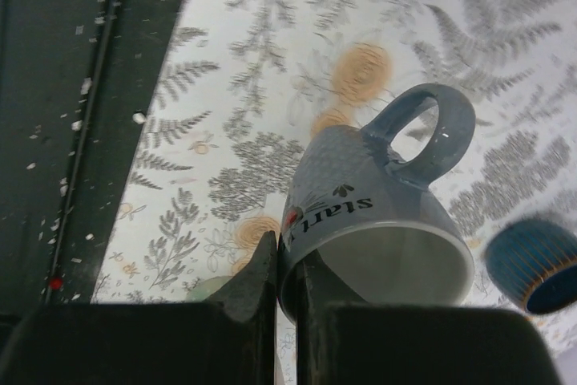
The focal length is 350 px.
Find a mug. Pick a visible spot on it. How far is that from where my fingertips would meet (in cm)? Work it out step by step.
Where the fingertips would meet: pixel (288, 239), depth ≈ 14.9 cm
Mug: pixel (545, 268), depth ≈ 29.9 cm
Forward = object depth - fingertip depth = 29.9 - 14.9 = 15.0 cm
Right of the fingertips ≈ 22.3 cm
Down from the fingertips ≈ 4.4 cm
Straight-line distance = √(forward² + right² + down²) = √(15.0² + 22.3² + 4.4²) = 27.2 cm
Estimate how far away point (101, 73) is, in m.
0.196
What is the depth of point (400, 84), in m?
0.234
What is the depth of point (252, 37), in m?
0.200
